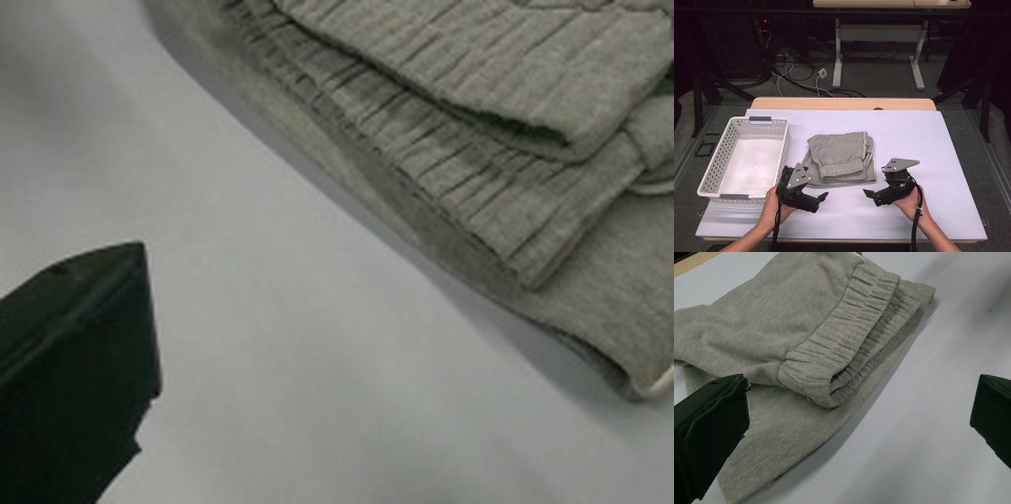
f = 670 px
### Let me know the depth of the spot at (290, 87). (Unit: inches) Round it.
8 inches

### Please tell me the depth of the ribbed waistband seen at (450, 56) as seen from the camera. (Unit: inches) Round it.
7 inches

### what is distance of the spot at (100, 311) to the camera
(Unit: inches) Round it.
3 inches

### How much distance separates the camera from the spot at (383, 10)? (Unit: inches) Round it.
7 inches

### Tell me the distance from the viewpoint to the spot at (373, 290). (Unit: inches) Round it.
7 inches

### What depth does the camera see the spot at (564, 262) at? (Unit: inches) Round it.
6 inches

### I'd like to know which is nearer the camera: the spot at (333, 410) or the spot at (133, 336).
the spot at (133, 336)

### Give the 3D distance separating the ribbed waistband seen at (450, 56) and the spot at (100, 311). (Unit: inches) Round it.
5 inches

